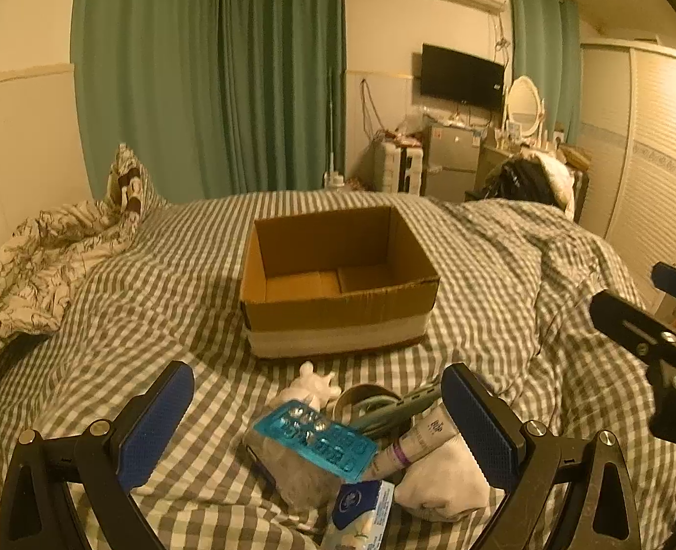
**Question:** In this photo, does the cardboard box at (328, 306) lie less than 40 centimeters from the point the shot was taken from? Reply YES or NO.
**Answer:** YES

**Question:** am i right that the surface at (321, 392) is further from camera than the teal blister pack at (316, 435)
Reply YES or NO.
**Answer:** YES

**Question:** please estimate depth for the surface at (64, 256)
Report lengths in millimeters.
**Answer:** Around 427 millimeters.

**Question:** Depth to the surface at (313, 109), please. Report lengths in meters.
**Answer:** Depth: 2.03 meters.

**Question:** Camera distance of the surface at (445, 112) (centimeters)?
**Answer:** The depth is 198 centimeters.

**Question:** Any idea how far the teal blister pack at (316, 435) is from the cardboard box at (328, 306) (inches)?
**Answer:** 5 inches

